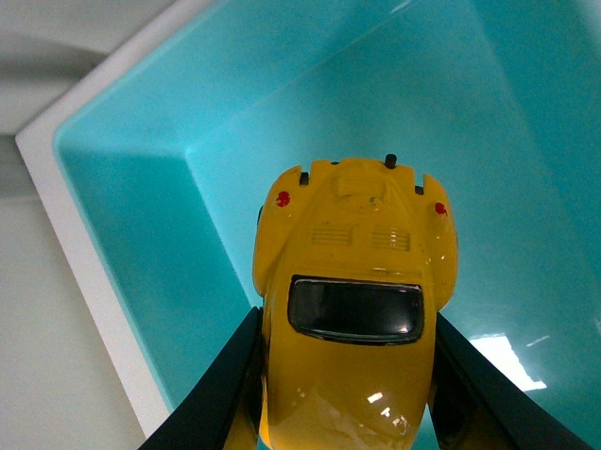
relative depth the bin @ (121, 235) wrt the toy @ (352, 310): 16.0 centimeters
relative depth the surface at (67, 93) wrt the surface at (330, 224): 17.5 centimeters
direct distance the toy @ (352, 310)–the bin @ (121, 235): 20.0 centimeters
sensor-to-surface at (139, 20) distance: 25.9 centimeters
range to the surface at (378, 56): 24.4 centimeters
range to the surface at (409, 50): 23.7 centimeters
real distance the surface at (378, 56) to the surface at (139, 20): 16.5 centimeters
